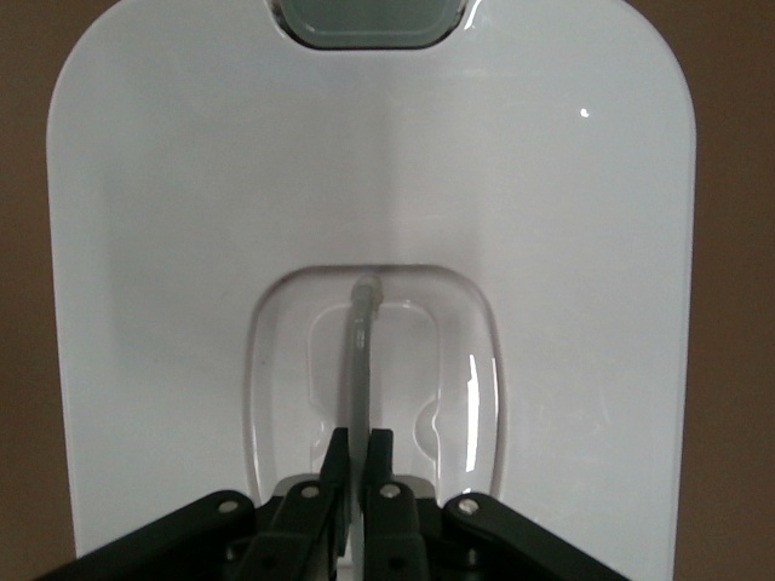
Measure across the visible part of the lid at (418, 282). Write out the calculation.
Real size ~ 23.0 cm
Edge pixels: (53, 269), (689, 292)
Size in the image = sqrt((689 - 53)**2 + (292 - 269)**2) = 636 px
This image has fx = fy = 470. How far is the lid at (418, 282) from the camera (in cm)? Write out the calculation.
Depth = focal length * real size / size in the image = 470 * 23.0 / 636 = 17.0 cm
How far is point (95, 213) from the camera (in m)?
0.165
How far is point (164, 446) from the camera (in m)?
0.176
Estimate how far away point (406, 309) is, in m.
0.166
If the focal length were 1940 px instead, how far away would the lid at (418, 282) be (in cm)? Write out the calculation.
Depth = focal length * real size / size in the image = 1940 * 23.0 / 636 = 70.2 cm
